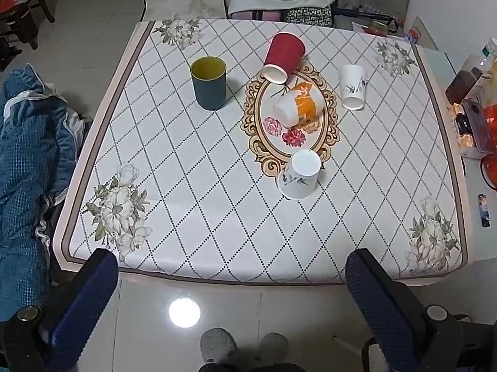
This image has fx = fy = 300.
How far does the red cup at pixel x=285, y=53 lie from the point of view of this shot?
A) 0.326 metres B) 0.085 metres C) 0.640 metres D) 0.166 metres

C)

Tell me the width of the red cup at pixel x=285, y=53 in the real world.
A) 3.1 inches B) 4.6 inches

A)

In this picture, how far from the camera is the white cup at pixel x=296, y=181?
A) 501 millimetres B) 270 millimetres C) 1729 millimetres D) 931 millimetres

A)

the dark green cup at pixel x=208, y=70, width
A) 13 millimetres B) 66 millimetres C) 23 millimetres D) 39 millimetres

B)

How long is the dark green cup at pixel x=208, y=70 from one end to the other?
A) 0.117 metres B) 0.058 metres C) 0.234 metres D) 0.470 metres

A)

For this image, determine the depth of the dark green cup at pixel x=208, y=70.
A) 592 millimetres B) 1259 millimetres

A)

